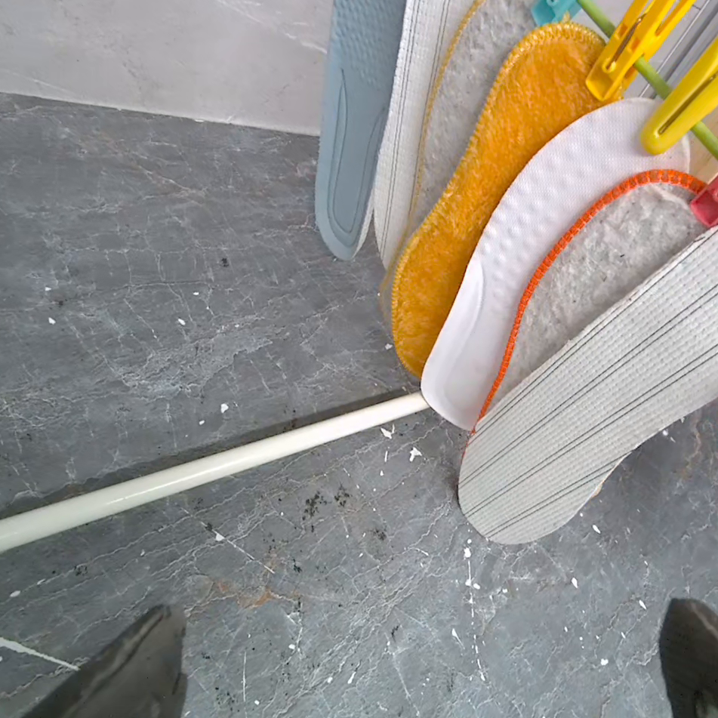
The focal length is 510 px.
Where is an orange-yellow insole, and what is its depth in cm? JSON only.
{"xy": [541, 96], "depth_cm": 22.9}
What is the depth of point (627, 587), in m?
0.377
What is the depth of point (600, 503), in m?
0.412
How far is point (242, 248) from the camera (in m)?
0.411
